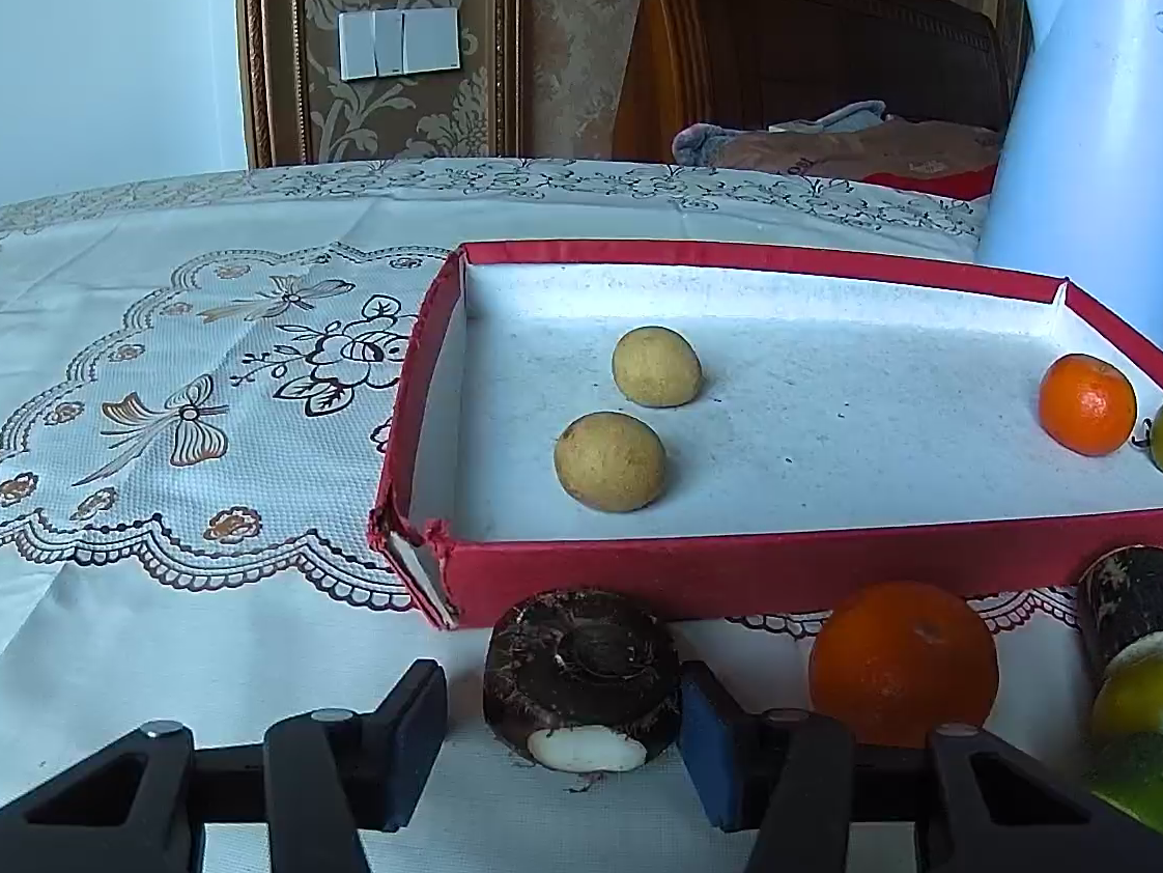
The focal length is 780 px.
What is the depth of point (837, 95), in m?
1.381
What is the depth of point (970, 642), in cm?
14.8
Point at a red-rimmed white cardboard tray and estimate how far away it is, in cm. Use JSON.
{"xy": [863, 437], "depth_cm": 26.2}
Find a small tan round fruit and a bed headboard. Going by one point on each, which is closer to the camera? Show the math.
Small tan round fruit: at (610, 460), depth ≈ 21.1 cm
Bed headboard: at (754, 29), depth ≈ 117.9 cm
Comparison: 21.1 < 117.9
Answer: small tan round fruit
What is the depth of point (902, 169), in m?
1.136
